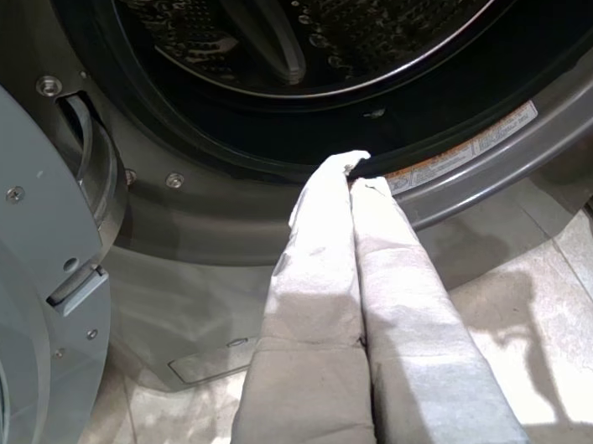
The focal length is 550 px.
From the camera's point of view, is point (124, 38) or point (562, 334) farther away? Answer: That's point (562, 334).
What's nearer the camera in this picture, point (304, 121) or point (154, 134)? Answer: Point (154, 134) is closest.
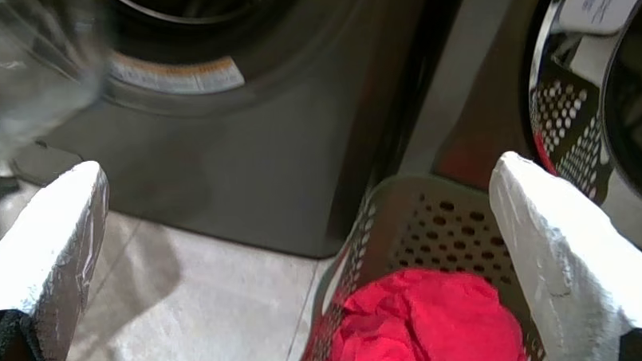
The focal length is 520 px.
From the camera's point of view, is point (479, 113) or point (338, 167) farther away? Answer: That's point (338, 167).
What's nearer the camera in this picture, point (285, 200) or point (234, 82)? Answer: Point (234, 82) is closest.
